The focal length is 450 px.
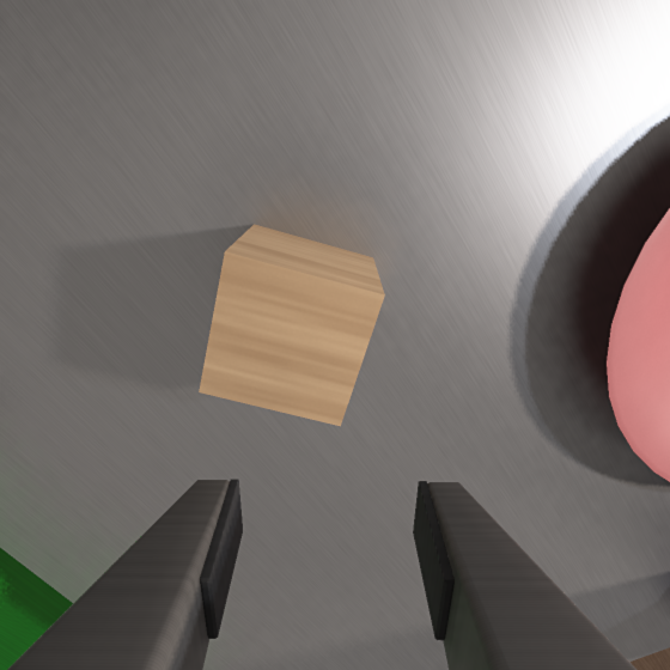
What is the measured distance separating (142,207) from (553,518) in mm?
263

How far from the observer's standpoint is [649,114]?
0.560 ft

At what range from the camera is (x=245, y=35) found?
162mm

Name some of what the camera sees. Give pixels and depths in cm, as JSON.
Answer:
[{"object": "block", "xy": [291, 324], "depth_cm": 14.9}]

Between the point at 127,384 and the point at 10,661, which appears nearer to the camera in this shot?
the point at 127,384

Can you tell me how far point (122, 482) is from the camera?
24.3 cm

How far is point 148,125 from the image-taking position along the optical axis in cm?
17.4

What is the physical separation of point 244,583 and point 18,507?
0.135 m

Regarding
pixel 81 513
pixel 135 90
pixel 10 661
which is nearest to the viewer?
pixel 135 90

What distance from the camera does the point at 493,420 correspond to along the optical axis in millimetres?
225

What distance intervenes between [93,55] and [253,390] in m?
0.137

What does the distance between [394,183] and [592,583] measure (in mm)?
264

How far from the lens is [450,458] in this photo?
0.770 feet

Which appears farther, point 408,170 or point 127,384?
point 127,384

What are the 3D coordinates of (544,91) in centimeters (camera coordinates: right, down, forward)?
(7.9, -9.2, 16.8)

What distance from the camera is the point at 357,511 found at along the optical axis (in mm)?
249

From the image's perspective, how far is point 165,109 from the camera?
0.171m

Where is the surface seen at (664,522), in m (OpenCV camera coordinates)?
(0.185, 0.105, 0.251)
